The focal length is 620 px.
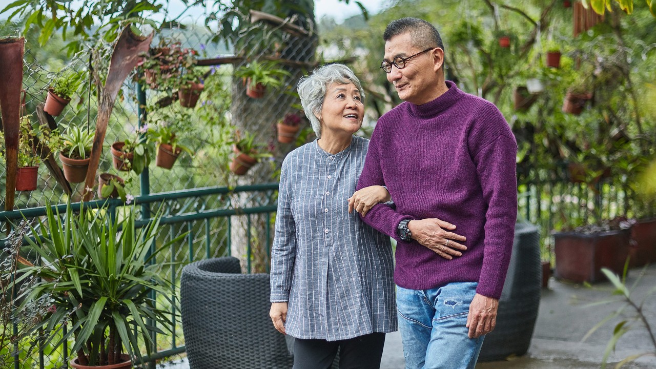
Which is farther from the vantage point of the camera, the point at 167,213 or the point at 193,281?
the point at 167,213

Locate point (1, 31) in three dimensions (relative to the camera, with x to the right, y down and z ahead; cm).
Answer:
(-193, -91, 364)

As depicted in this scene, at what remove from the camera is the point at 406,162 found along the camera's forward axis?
2.20 m

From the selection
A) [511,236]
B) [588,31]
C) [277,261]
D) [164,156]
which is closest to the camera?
[511,236]

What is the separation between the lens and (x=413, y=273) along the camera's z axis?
2.19 meters

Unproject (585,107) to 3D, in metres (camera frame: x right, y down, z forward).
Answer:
(2.52, -0.75, 6.02)

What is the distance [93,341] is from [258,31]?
8.36ft

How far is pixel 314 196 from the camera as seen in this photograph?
2.38 metres

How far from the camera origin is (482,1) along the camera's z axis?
8258 millimetres

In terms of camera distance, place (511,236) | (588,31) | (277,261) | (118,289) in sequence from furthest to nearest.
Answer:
(588,31), (118,289), (277,261), (511,236)

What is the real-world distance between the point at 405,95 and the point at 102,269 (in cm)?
165

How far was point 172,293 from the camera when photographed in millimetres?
3127

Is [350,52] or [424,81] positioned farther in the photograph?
[350,52]

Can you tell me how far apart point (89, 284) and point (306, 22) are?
3106mm

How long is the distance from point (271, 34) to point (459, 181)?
9.15 ft

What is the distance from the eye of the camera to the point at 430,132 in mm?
2166

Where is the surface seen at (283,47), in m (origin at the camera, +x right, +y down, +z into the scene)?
(-0.34, -1.06, 4.75)

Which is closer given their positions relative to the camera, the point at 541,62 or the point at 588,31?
the point at 541,62

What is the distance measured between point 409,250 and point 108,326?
1.63 m

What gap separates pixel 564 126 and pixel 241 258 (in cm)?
346

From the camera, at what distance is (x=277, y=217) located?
2.50 meters

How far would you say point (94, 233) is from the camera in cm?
295

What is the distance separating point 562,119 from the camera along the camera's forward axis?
19.4ft
